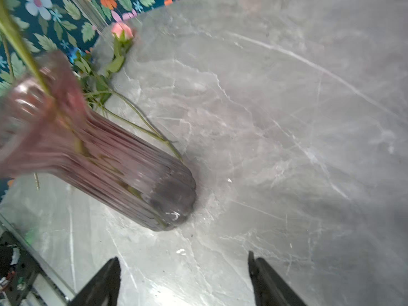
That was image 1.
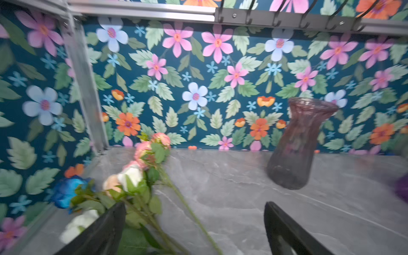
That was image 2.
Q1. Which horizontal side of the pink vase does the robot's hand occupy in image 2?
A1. left

